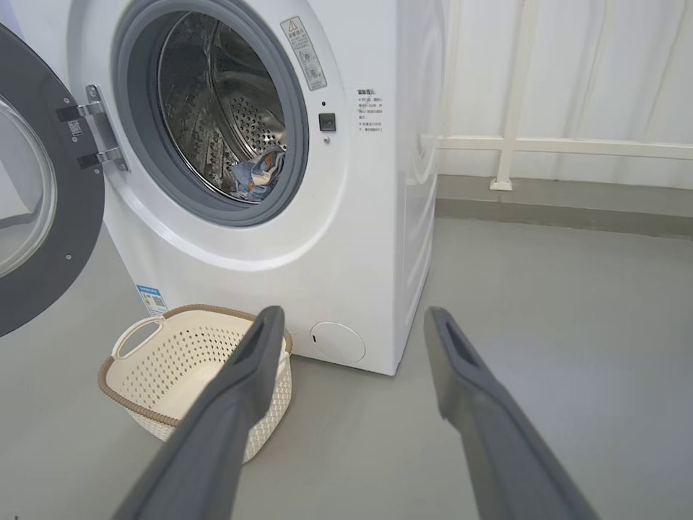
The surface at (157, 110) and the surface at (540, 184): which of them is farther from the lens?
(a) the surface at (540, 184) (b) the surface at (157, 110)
(a) the surface at (540, 184)
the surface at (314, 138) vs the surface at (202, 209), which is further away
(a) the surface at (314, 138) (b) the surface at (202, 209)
(b) the surface at (202, 209)
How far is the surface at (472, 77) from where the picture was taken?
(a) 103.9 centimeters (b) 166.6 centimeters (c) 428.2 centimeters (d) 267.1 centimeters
(a) 103.9 centimeters
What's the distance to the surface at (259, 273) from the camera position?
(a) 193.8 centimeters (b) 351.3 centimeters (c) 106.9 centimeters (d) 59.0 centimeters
(d) 59.0 centimeters
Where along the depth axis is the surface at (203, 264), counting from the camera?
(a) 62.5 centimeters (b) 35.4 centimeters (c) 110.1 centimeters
(a) 62.5 centimeters
